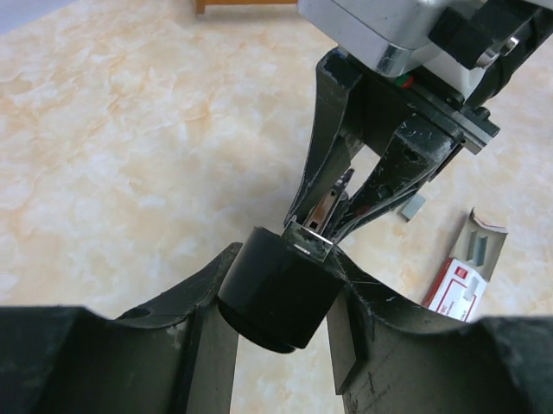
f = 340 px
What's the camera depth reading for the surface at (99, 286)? ~0.274 metres
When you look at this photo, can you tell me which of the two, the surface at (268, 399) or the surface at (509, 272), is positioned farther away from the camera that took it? the surface at (509, 272)
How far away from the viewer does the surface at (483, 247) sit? ~0.338 metres
